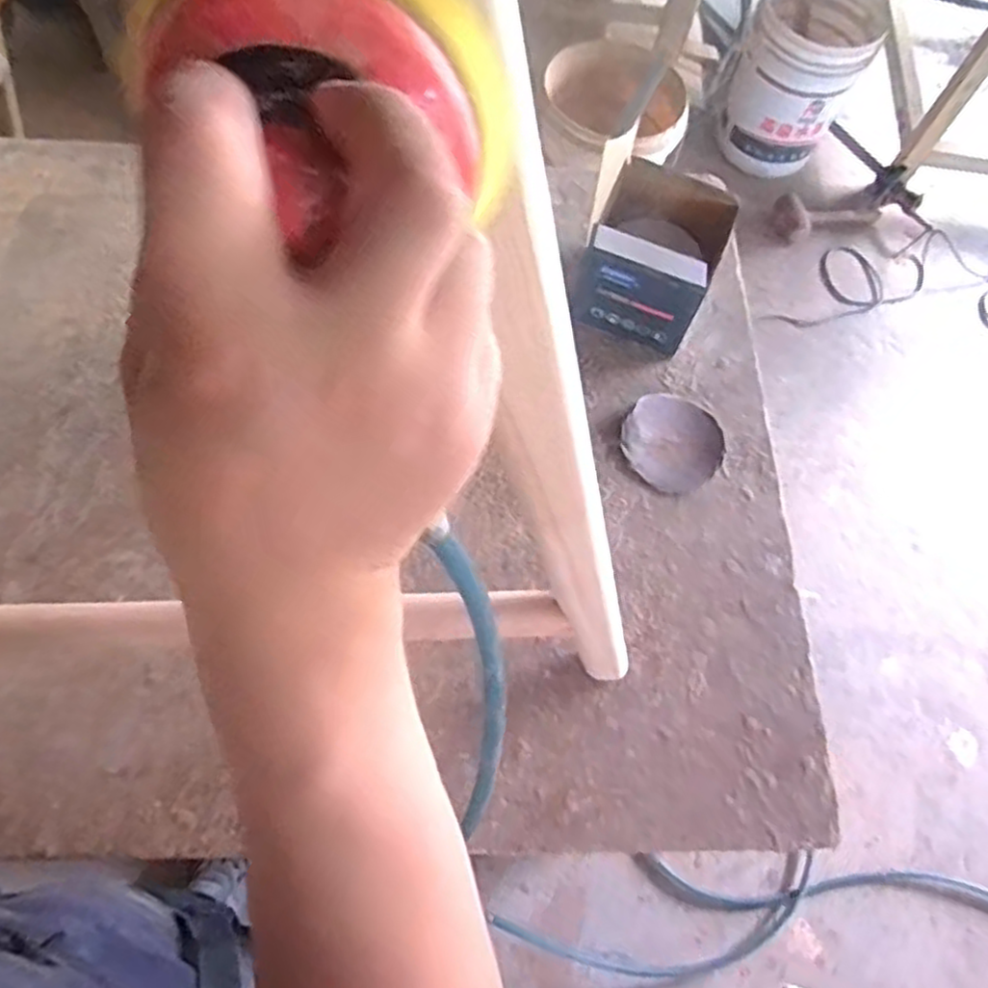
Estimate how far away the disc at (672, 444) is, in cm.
78.1
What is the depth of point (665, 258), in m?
0.732
